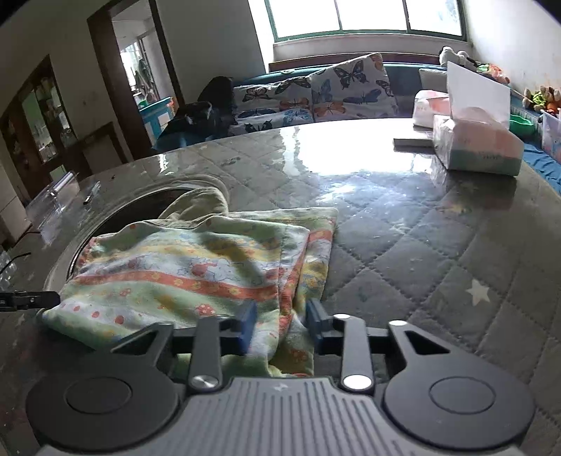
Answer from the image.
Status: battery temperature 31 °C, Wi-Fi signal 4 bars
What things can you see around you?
I can see a patterned cloth on a dark shiny table, a tissue box, patterned cushions, a window, some toys and the black gripper.

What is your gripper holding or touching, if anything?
Possibly the striped, patterned cloth.

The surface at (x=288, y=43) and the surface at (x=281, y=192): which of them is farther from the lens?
the surface at (x=288, y=43)

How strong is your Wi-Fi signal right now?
My Wi-Fi signal is at 4 bars.

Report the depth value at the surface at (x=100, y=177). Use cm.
around 63.0 centimeters

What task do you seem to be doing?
I seem to be handling or folding a cloth on a table.

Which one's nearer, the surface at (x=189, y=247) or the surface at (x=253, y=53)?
the surface at (x=189, y=247)

